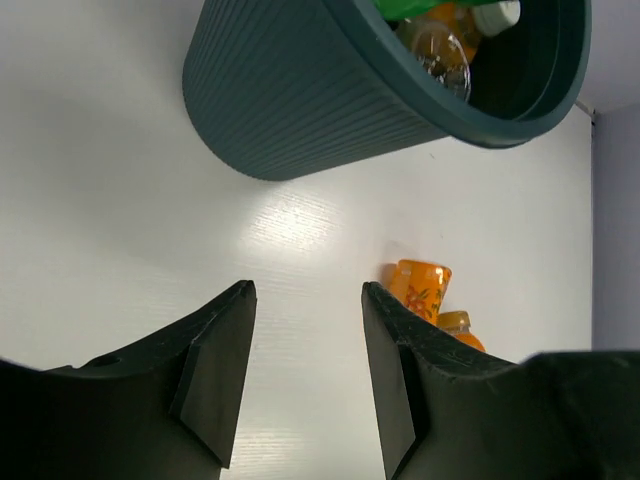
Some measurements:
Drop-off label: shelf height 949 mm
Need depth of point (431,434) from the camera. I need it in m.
Measured from the camera, point (431,434) is 0.062 meters away.
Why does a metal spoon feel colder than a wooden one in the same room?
Metal conducts heat away from your hand faster than wood does.
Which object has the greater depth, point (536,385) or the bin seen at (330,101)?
As for point (536,385) and the bin seen at (330,101), the farther away is the bin seen at (330,101).
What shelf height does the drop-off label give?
949 mm
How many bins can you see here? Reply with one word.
One
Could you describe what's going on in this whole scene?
A dark, ribbed container holding several bottle-like items is tilted above a pale, smooth surface. Two black gripper fingers reach in from the bottom of the view, and some orange items lie near the right-hand one.
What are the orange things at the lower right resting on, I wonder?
They are resting on the pale, smooth surface.
